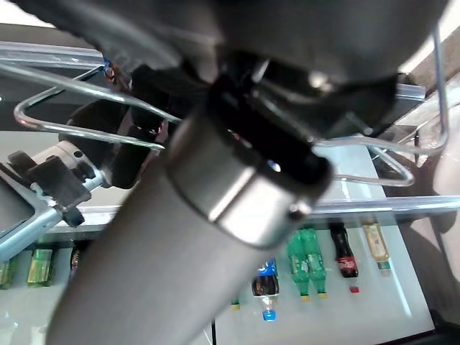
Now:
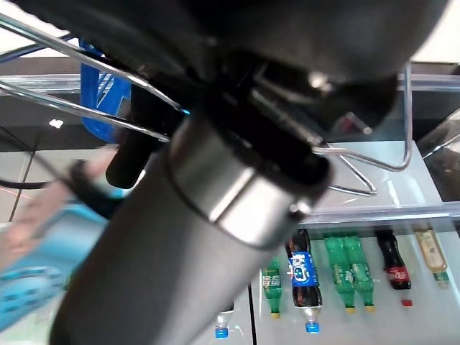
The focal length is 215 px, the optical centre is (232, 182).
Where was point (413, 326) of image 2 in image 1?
[359, 311]
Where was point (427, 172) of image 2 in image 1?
[374, 172]
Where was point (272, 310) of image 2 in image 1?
[232, 302]
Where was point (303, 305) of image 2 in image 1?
[261, 294]
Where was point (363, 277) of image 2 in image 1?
[317, 266]
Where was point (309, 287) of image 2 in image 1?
[267, 277]
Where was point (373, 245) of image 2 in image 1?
[326, 237]
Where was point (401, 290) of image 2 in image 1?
[349, 278]
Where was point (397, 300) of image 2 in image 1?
[345, 287]
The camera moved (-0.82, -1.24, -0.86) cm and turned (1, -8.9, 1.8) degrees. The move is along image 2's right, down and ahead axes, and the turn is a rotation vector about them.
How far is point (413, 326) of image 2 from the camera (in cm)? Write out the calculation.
In image 1: (359, 311)
Lens distortion: small
Corrected for the turn = (359, 311) rotated by (-1, 8.9, -1.8) degrees = (416, 327)
Parallax in x = 416 - 413 = 3 px, too small to triangulate
Estimated depth ≈ 64.3 cm
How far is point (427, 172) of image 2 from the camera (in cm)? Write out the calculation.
In image 1: (374, 172)
Lens distortion: small
Corrected for the turn = (374, 172) rotated by (-1, 8.9, -1.8) degrees = (427, 169)
Parallax in y = 169 - 172 = -3 px, too small to triangulate
Estimated depth ≈ 85.2 cm
